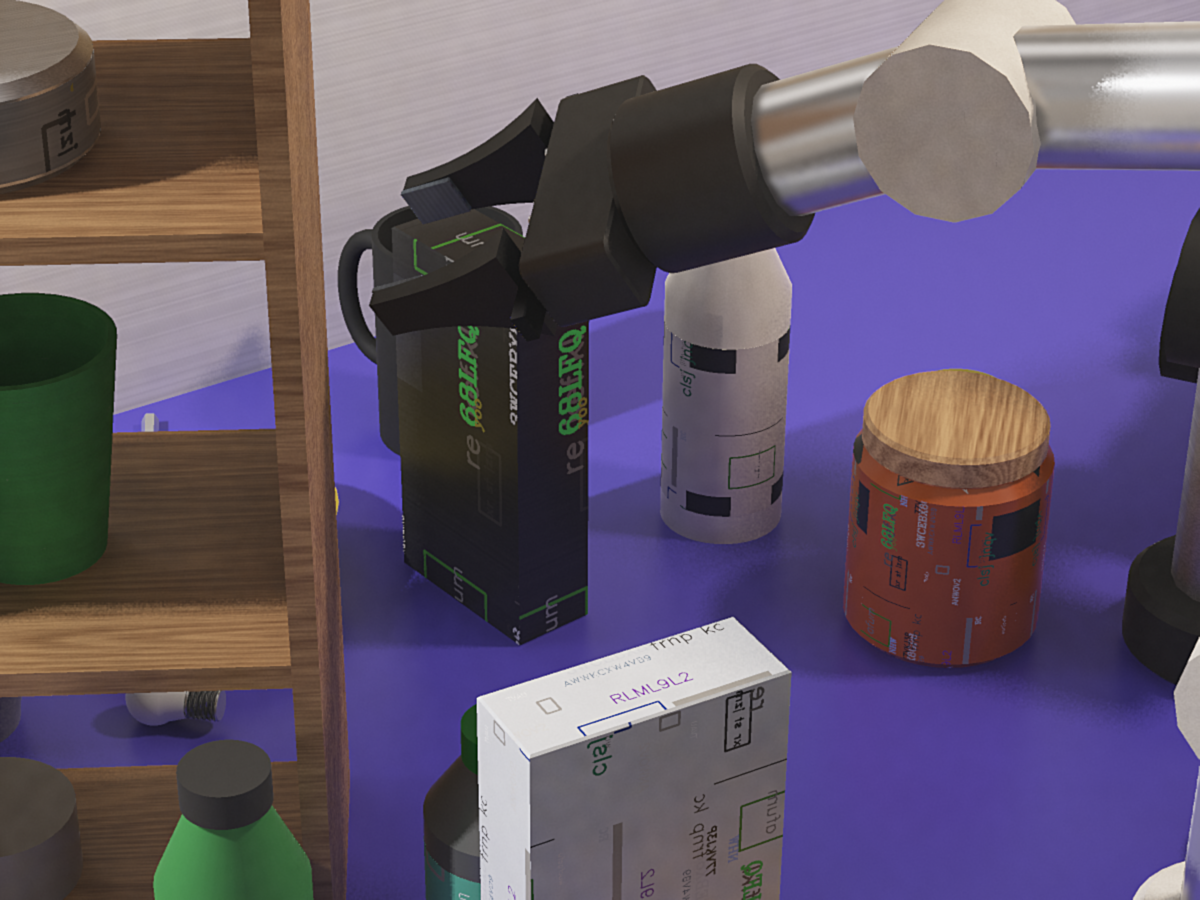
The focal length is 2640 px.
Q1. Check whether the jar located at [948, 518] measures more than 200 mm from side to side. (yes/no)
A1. no

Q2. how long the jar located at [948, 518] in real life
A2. approximately 128 mm

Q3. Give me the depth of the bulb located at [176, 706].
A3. approximately 1087 mm

